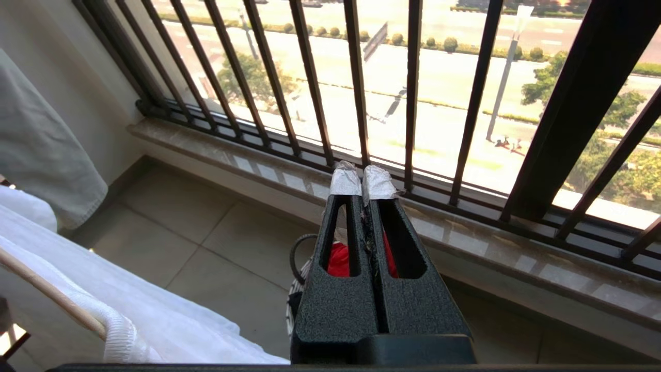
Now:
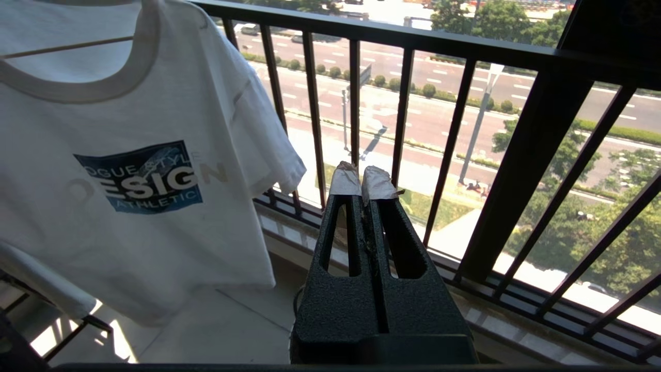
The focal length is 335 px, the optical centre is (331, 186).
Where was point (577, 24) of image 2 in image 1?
out of view
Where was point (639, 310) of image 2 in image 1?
out of view
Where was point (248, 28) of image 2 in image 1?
out of view
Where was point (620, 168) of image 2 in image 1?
out of view
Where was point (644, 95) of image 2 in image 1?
out of view
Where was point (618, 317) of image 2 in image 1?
out of view
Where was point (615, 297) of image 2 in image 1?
out of view
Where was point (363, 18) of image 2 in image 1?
out of view
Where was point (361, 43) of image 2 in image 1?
out of view
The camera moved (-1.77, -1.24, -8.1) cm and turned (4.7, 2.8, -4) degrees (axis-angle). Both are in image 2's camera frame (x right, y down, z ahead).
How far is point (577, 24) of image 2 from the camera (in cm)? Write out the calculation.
Same point in image 1: out of view, so can't triangulate
Depth ≈ 56.0 cm
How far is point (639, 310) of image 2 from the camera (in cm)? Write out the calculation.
Same point in image 1: out of view, so can't triangulate
Depth ≈ 86.4 cm
